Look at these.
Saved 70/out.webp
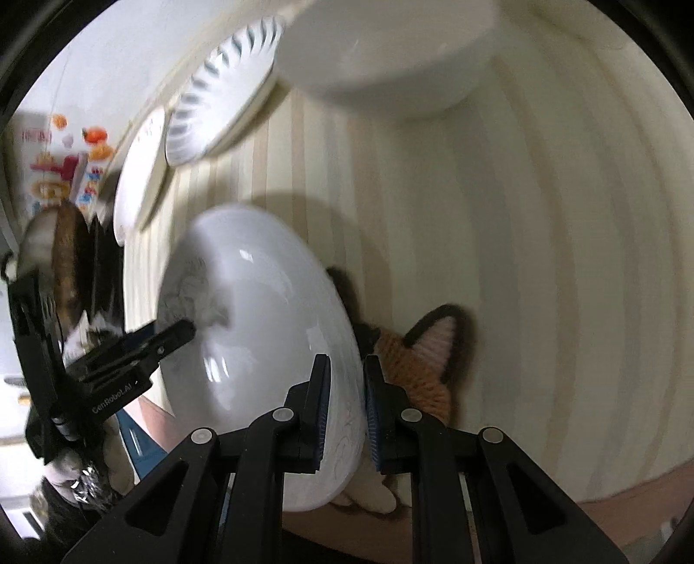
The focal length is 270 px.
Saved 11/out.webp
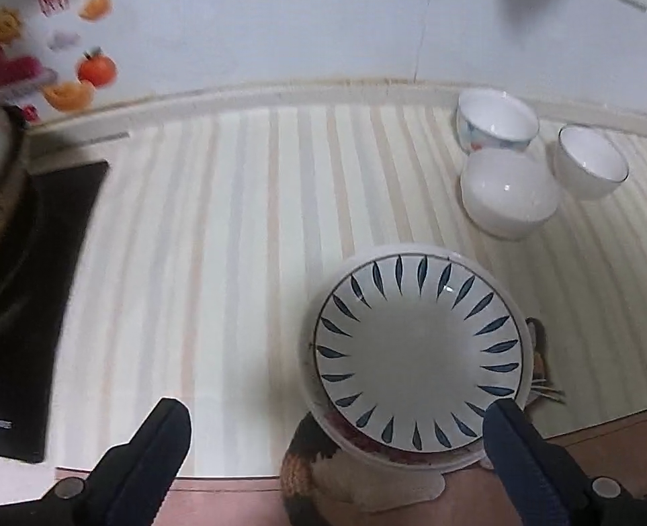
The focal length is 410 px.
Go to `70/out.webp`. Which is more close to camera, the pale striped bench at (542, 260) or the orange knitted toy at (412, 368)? The pale striped bench
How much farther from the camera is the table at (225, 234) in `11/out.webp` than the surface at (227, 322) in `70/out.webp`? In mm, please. 275 millimetres
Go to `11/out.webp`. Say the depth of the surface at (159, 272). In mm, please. 411 millimetres
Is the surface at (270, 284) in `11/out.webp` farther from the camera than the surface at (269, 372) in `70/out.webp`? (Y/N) Y
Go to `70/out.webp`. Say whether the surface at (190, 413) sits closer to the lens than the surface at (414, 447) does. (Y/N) N
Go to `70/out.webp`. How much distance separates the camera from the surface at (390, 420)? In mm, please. 74 millimetres
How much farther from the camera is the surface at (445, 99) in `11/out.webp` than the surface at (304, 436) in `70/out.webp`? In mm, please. 486 millimetres
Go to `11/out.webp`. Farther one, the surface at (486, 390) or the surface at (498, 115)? The surface at (498, 115)
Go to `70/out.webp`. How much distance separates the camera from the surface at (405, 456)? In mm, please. 63 millimetres
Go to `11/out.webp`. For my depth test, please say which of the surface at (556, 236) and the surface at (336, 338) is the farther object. The surface at (556, 236)
